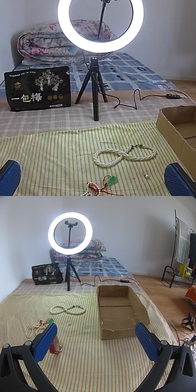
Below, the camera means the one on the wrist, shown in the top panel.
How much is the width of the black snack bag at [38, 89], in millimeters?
145 mm
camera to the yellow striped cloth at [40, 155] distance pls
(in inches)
16.1 in
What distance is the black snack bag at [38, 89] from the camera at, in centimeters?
58.6 cm
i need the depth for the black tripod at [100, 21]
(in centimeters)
46.9 cm
